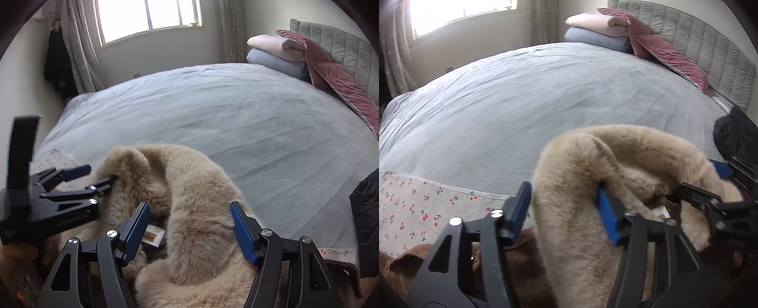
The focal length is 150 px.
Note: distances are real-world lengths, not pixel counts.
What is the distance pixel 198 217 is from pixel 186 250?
0.028 m

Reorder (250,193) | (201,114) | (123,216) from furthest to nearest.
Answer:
(201,114) → (250,193) → (123,216)

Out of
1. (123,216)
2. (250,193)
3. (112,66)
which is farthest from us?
(112,66)

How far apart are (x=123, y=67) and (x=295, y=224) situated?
2.080m

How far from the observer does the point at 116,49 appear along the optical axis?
1.241 meters

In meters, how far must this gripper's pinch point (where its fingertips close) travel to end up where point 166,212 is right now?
0.042

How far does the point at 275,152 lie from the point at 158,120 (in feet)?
0.962

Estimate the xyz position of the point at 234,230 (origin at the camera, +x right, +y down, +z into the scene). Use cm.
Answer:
(3.4, 5.3, 9.7)

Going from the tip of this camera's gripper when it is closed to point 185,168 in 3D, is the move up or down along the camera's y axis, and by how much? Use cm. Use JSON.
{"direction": "up", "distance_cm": 2.9}

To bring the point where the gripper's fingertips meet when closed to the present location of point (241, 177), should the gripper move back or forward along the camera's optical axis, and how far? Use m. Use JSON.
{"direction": "forward", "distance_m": 0.093}

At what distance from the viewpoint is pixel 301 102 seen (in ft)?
1.281

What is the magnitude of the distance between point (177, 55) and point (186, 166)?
1929mm

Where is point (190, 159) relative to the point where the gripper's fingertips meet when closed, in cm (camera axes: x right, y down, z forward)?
(-0.1, -3.9, 2.3)

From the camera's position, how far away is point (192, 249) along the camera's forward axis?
0.092 meters

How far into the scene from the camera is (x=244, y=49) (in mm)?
1371

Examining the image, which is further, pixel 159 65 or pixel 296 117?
pixel 159 65

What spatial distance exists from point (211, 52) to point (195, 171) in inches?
79.81

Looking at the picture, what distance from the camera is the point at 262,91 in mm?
439

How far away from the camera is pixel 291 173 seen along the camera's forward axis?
8.38 inches

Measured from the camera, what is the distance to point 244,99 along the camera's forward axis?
40.3 cm

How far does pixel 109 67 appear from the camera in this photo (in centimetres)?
136.4

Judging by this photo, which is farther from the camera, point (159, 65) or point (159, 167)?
point (159, 65)

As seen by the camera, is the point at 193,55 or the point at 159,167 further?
the point at 193,55

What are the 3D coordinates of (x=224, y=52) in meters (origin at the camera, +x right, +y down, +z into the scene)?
(0.461, -1.424, 1.456)

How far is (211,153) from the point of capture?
0.869 feet

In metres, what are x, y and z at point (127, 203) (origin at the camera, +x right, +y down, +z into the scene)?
(-0.069, 0.047, 0.145)

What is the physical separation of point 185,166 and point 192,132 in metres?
0.185
